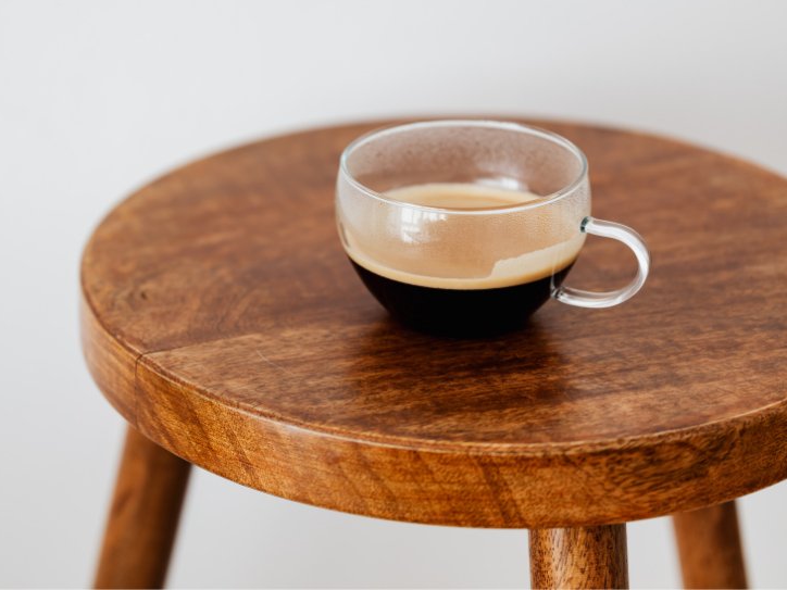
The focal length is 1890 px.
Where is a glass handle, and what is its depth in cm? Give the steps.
Position in the image: (620, 292)
Endpoints: (587, 306), (632, 229)
Apparent span = √((632 - 587)² + (306 - 229)²) = 89 px
Actual span ≈ 3.1 cm
Depth = focal length × actual span / apparent span = 1890 × 3.1 / 89 = 65.8 cm
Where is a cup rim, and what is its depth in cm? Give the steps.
Position in the image: (466, 124)
Endpoints: (342, 159), (586, 165)
Apparent span = √((586 - 342)² + (165 - 159)²) = 244 px
Actual span ≈ 9.1 cm
Depth = focal length × actual span / apparent span = 1890 × 9.1 / 244 = 70.5 cm
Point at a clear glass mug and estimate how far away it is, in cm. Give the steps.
Position in the image: (472, 224)
Endpoints: (337, 200), (650, 256)
Apparent span = √((650 - 337)² + (256 - 200)²) = 318 px
Actual span ≈ 11.2 cm
Depth = focal length × actual span / apparent span = 1890 × 11.2 / 318 = 66.6 cm
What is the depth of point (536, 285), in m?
0.659
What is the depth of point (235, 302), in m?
0.711
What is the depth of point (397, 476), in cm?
61.8
